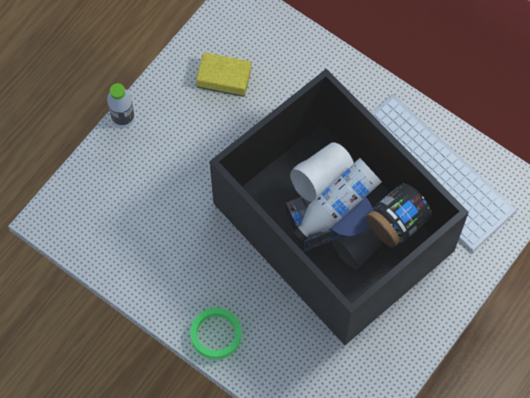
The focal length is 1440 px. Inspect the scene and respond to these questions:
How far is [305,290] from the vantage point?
2800 mm

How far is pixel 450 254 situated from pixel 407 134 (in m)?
0.271

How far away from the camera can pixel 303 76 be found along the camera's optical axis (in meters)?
3.056

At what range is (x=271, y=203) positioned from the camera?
2.947 m

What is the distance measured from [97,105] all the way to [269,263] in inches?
41.95

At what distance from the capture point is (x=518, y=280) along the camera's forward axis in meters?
3.610

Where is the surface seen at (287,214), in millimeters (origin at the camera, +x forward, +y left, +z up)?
(2848, -45, -30)

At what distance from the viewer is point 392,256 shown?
2.905m

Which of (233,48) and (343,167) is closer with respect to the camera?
(343,167)

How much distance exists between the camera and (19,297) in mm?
3592

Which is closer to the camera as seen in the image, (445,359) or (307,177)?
(307,177)

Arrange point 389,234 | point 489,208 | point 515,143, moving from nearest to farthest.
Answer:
point 389,234, point 489,208, point 515,143

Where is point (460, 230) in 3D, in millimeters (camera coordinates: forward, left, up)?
(2787, -377, -62)

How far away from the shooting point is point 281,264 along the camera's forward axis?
2.820m

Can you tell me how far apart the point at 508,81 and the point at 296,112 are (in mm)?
604

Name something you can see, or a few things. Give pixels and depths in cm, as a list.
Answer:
- jar (399, 215): 272.9 cm

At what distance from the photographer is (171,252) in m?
2.911

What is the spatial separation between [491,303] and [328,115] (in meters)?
0.882
